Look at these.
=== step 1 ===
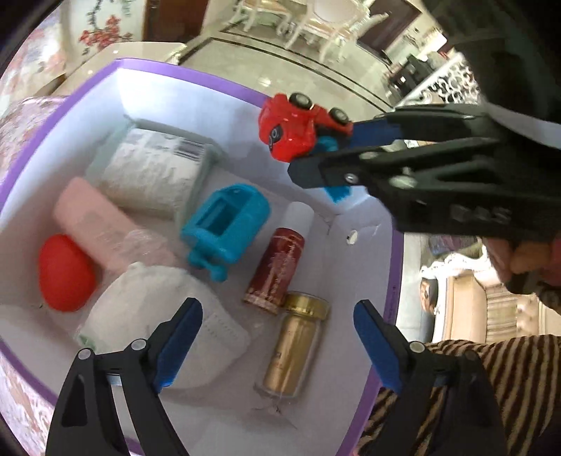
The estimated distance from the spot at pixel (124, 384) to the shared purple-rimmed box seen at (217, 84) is 7.7 inches.
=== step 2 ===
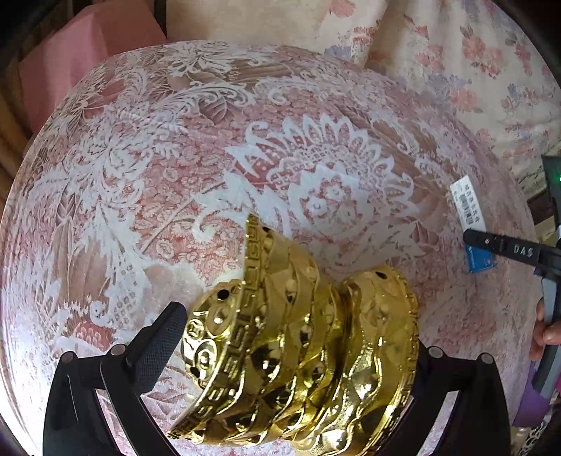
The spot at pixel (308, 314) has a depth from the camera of 2.7 inches.
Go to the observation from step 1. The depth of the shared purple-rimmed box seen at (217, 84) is 5.3 inches.
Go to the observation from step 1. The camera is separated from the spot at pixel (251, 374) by 7.2 inches.
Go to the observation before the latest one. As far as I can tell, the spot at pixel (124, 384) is 1.8 inches from the camera.
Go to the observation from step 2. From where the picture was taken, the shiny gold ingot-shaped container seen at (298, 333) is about 2.6 inches away.
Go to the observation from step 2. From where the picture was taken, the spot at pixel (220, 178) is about 5.6 inches away.
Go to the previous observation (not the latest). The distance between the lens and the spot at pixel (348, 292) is 7.2 inches.
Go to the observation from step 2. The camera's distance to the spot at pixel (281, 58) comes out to 8.7 inches.
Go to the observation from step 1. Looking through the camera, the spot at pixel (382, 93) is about 85.4 inches away.
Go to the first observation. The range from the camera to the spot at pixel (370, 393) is 4.3 inches.
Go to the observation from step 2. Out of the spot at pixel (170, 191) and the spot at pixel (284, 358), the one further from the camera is the spot at pixel (170, 191).
